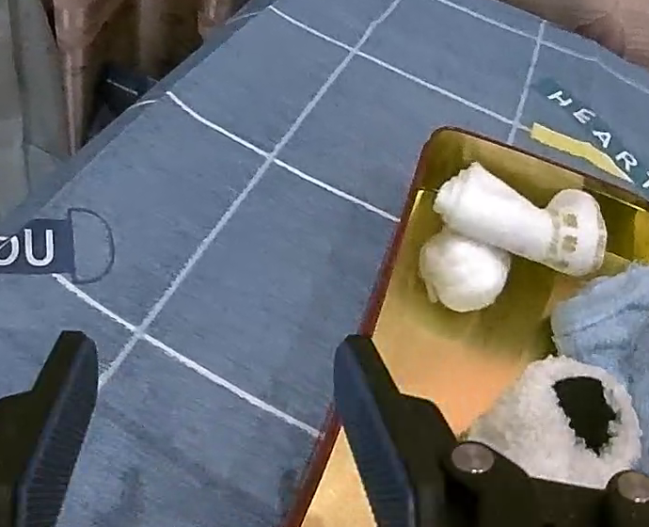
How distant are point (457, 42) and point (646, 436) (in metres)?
0.32

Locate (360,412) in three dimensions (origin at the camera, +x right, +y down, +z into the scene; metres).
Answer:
(0.007, 0.027, 0.104)

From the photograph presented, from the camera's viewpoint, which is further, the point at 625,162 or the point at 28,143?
the point at 28,143

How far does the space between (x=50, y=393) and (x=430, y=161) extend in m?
0.23

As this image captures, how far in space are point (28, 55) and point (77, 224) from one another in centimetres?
49.9

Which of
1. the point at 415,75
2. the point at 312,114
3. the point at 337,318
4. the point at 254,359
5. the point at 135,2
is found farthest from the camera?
the point at 135,2

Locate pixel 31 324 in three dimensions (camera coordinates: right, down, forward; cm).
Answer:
(-12.9, 3.0, 23.4)

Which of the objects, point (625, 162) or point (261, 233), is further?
point (625, 162)

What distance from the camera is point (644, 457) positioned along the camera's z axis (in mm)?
209

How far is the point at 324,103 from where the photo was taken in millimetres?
353

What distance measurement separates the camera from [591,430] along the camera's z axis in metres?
0.20

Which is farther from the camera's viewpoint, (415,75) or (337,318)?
(415,75)

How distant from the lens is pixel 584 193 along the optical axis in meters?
0.26

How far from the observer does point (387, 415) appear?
0.312ft

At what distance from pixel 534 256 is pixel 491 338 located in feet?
0.15

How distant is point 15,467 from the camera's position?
7.2 centimetres

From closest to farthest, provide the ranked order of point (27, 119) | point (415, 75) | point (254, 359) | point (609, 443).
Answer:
1. point (609, 443)
2. point (254, 359)
3. point (415, 75)
4. point (27, 119)

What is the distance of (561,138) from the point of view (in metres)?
0.38

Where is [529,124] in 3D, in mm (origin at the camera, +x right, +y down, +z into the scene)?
(145, -91, 377)

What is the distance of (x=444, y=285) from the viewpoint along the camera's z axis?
26.5 cm

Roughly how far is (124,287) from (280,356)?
7.9cm

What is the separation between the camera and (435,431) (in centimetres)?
9.1

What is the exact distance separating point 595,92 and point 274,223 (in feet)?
0.96
